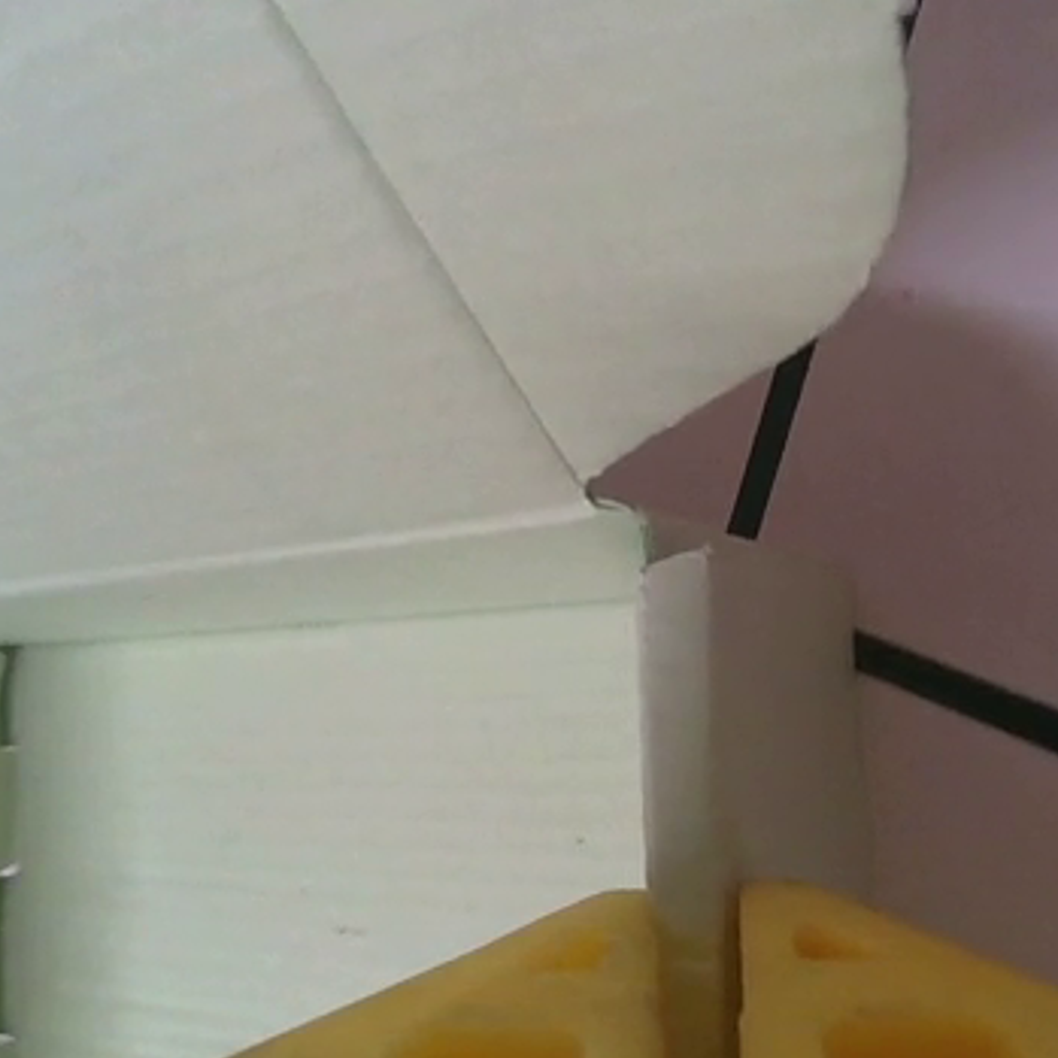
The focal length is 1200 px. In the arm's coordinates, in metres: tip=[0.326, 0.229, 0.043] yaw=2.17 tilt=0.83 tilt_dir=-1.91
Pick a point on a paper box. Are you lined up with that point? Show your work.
Paper box: at (504, 62)
Where the gripper would land if lowered straight down: (876, 899)
Gap right in the picture: about 0.010 m, after correcting for the viewing angle (in raw pixels, the point is left of the landing spot)
Gap up in the picture: about 0.056 m
Picture right, in the arm's axes = (cos(yaw), sin(yaw)) = (cos(2.17), sin(2.17)) = (-0.564, 0.826)
Picture up, in the arm's axes = (-sin(yaw), cos(yaw)) = (-0.826, -0.564)
Move = gap right * picture right + gap up * picture up = 0.010 * (-0.564, 0.826) + 0.056 * (-0.826, -0.564) = (-0.052, -0.023) m
New position = tip + move = (0.326, 0.229) + (-0.052, -0.023) = (0.274, 0.206) m
Distance to move = sqrt((-0.052)^2 + (-0.023)^2) = 0.057 m
Lined up (within 0.02 m)? 0.057 >= 0.02, so no
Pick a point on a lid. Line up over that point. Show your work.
Lid: at (328, 168)
Where the gripper would land if lowered straight down: (876, 899)
Gap right in the picture: about -0.006 m
Gap up in the picture: about 0.055 m
Picture right, in the arm's axes = (cos(yaw), sin(yaw)) = (cos(2.17), sin(2.17)) = (-0.564, 0.826)
Picture up, in the arm's axes = (-sin(yaw), cos(yaw)) = (-0.826, -0.564)
Move = gap right * picture right + gap up * picture up = -0.006 * (-0.564, 0.826) + 0.055 * (-0.826, -0.564) = (-0.042, -0.036) m
New position = tip + move = (0.326, 0.229) + (-0.042, -0.036) = (0.284, 0.193) m
Distance to move = sqrt((-0.042)^2 + (-0.036)^2) = 0.055 m
Lined up to begin with (within 0.02 m)? 0.055 >= 0.02, so no
